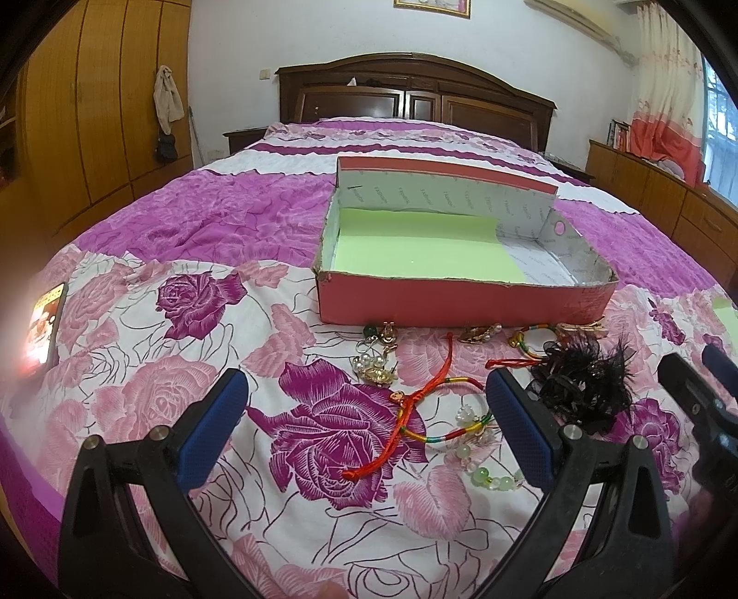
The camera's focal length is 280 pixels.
Operator: Tell me how far into the scene the surface at <375, 61> sits, measured from the camera.
A: 531 cm B: 146 cm C: 278 cm D: 1013 cm
Robot: B: 146 cm
Operator: Estimate the distance between the camera and the open red cardboard box near <461, 304>.
A: 32 cm B: 19 cm
Robot: B: 19 cm
Operator: The surface at <418, 61> and the open red cardboard box near <461, 304>: distance?
A: 205 cm B: 585 cm C: 346 cm
Robot: A: 205 cm
Operator: Tell me how far into the scene the surface at <418, 61> sits, measured from the camera.
A: 143 cm B: 212 cm C: 317 cm
Robot: A: 143 cm
